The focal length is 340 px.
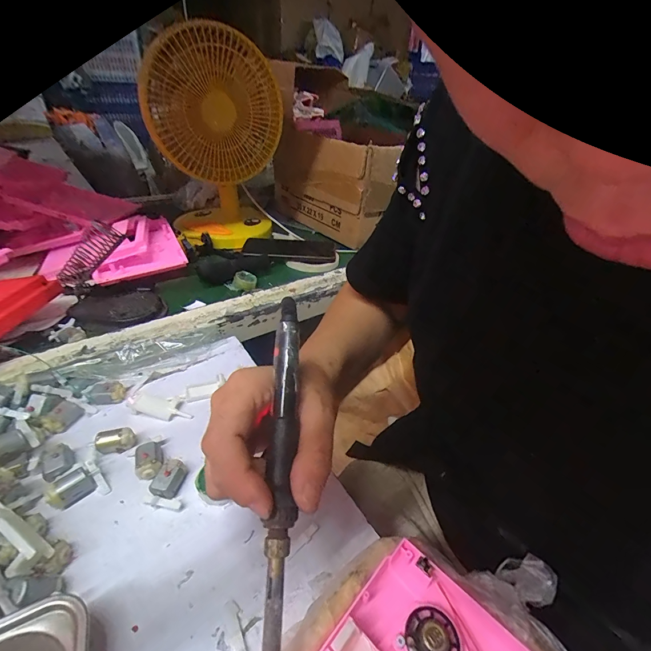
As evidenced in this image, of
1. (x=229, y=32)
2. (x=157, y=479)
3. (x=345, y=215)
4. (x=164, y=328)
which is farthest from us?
(x=345, y=215)

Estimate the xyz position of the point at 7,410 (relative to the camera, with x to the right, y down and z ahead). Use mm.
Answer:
(-279, 75, 299)

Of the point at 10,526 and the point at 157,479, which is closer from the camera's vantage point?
the point at 10,526

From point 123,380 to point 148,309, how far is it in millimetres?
127

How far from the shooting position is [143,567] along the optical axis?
0.233 meters

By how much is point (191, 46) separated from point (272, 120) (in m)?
0.149

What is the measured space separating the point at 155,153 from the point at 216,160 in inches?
44.36

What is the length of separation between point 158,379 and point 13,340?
164 mm

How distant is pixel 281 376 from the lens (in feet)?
0.675

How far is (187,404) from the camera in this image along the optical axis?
343 mm

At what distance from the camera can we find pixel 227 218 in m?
0.724

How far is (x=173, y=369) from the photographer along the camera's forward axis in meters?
0.385

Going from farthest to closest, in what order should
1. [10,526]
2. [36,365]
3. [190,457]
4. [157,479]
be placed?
[36,365], [190,457], [157,479], [10,526]

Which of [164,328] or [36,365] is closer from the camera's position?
[36,365]

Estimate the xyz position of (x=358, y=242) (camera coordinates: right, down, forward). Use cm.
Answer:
(6.4, -16.0, 65.1)

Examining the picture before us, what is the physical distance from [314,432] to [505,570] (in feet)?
0.545

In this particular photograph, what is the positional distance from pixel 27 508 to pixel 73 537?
0.048m

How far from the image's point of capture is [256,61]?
532 mm

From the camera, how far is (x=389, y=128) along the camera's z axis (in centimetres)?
88.7

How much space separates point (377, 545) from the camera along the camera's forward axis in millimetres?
219

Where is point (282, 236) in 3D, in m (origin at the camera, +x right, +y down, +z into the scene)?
(-0.088, -0.181, 0.689)

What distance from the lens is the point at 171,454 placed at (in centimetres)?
30.3

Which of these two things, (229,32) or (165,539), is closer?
(165,539)
